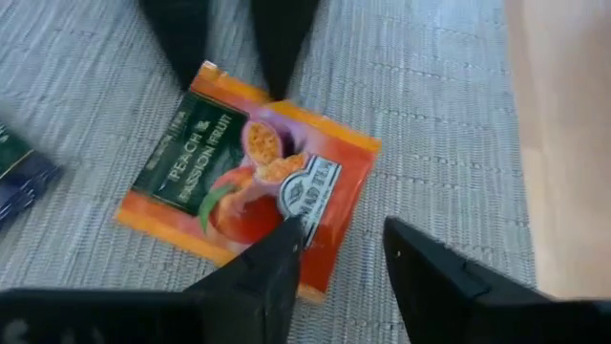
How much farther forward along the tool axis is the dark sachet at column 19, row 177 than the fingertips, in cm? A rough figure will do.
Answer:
about 1 centimeter
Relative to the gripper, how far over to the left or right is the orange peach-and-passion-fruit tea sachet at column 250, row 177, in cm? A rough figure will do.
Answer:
3 centimeters left
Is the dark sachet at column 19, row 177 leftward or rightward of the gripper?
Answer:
left
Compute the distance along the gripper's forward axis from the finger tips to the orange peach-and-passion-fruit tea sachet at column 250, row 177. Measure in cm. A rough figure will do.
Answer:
about 2 centimeters
